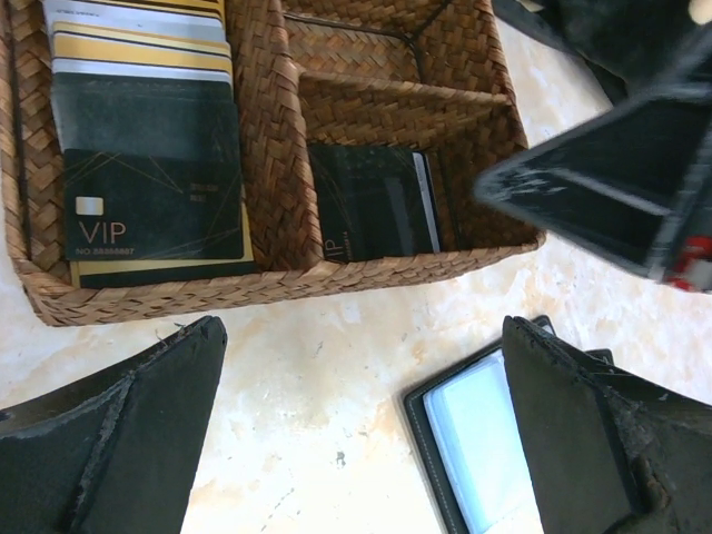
- Along the optical axis, what's the offset from the point at x=169, y=194 to the point at x=520, y=87? Report lengths in m. Answer in a sentence.
- The point at x=520, y=87 is farther by 0.183m.
- Along the optical axis, what's the offset from the point at x=616, y=218 to the point at x=62, y=141? Report lengths in m. Answer in a sentence.
- The point at x=62, y=141 is farther by 0.047m.
- Along the optical axis, what's the offset from the point at x=616, y=206 to the point at x=100, y=366? Report lengths in m. Answer in a sentence.
- The point at x=100, y=366 is farther by 0.049m.
- how far away is the point at x=612, y=405 from the camera in this shot
Report lengths in m. Tell me briefly.
- Somewhere near 0.084m.
